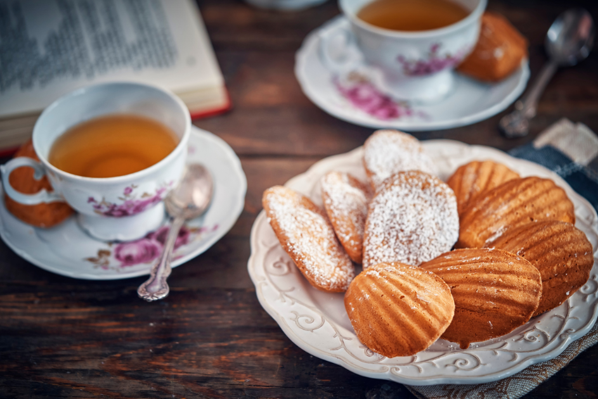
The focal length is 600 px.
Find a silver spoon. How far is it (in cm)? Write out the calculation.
Pixel: (180, 210)
Opposite edges: (148, 301), (201, 164)
Size in the image = √((201 − 148)² + (301 − 164)²) = 147 px
Actual size ≈ 8.9 cm
Distance = focal length × actual size / size in the image = 600 × 8.9 / 147 = 36.3 cm
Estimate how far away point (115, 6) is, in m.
0.486
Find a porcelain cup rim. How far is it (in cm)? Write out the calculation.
Pixel: (122, 177)
Opposite edges: (33, 140), (190, 130)
Size in the image = √((190 − 33)² + (140 − 130)²) = 157 px
Actual size ≈ 8.5 cm
Distance = focal length × actual size / size in the image = 600 × 8.5 / 157 = 32.5 cm
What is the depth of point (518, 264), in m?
0.283
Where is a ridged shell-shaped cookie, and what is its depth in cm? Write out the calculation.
Pixel: (487, 292)
Opposite edges: (420, 266), (538, 303)
Size in the image = √((538 − 420)² + (303 − 266)²) = 124 px
Actual size ≈ 5.8 cm
Distance = focal length × actual size / size in the image = 600 × 5.8 / 124 = 28.1 cm
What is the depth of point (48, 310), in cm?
33.6
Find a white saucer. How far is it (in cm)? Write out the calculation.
Pixel: (409, 116)
Opposite edges: (295, 75), (504, 109)
Size in the image = √((504 − 295)² + (109 − 75)²) = 212 px
Actual size ≈ 15.2 cm
Distance = focal length × actual size / size in the image = 600 × 15.2 / 212 = 43.0 cm
